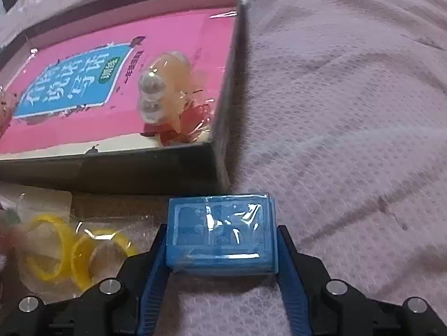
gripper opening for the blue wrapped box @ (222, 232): 0.042 meters
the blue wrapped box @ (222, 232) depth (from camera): 0.104 meters
